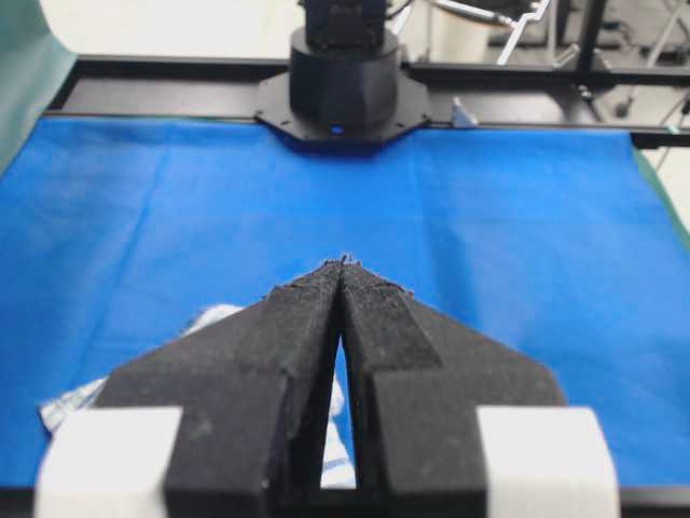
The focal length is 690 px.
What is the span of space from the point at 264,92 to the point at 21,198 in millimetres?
296

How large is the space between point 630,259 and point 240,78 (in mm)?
517

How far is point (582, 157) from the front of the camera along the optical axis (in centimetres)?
74.2

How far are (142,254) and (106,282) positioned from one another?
4.6 centimetres

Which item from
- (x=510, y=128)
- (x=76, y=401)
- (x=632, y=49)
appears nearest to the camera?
(x=76, y=401)

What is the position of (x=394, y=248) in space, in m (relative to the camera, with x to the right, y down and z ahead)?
(0.057, -0.005, 0.644)

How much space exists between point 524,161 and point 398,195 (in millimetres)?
151

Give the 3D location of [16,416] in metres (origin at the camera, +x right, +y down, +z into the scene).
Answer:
(-0.042, 0.021, 0.090)

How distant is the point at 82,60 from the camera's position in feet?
2.87

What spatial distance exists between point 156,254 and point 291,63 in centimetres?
26.9

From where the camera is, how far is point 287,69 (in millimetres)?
870

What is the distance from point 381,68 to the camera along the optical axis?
0.73m

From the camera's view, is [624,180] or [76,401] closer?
[76,401]

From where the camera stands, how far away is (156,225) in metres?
0.67

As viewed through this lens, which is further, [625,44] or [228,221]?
[625,44]

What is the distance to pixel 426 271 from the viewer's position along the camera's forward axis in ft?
2.02

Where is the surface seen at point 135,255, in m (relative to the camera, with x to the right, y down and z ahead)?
(-0.182, 0.001, 0.632)

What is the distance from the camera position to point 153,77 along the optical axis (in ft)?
2.89

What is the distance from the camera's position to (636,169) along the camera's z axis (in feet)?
2.38

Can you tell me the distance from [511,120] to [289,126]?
263 mm

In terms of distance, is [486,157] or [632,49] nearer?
[486,157]

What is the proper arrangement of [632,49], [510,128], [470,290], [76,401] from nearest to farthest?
[76,401], [470,290], [510,128], [632,49]

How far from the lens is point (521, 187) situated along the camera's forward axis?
0.71 metres
